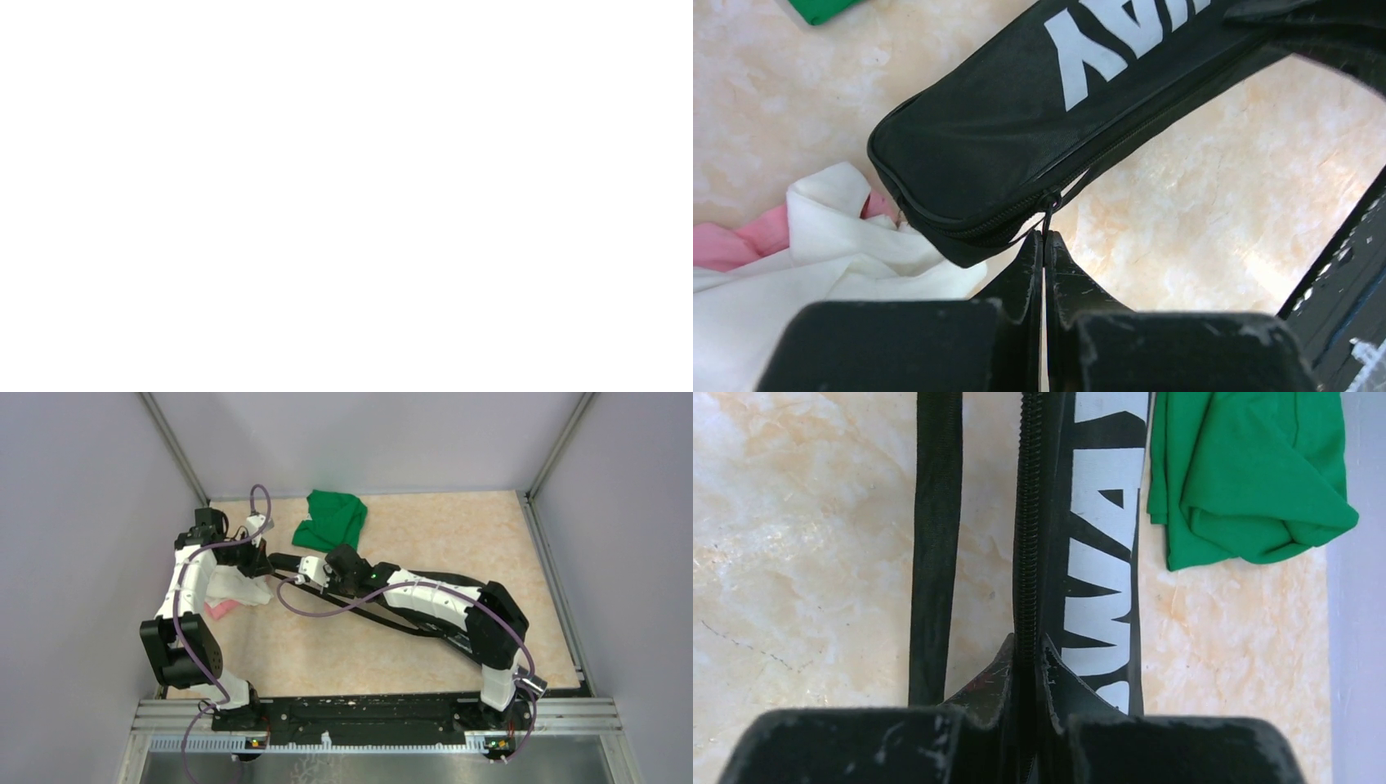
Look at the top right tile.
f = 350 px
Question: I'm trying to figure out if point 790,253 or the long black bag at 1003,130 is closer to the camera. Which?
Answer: The long black bag at 1003,130.

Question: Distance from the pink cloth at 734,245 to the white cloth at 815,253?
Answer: Roughly 62 mm.

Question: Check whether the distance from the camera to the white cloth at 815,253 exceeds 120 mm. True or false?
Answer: True.

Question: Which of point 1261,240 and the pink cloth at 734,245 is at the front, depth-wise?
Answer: The pink cloth at 734,245.

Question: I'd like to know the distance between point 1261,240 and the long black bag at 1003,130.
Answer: Roughly 318 mm.

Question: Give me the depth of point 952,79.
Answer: Roughly 182 mm.

